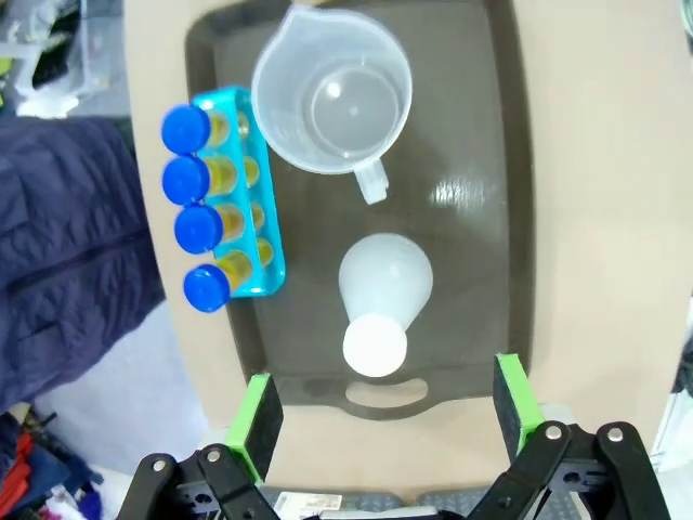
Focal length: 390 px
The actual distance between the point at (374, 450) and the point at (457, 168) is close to 327 mm.
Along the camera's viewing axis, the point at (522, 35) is 281 mm out.
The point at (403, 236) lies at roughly 350 mm from the camera.
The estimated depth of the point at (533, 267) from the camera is 313 mm.
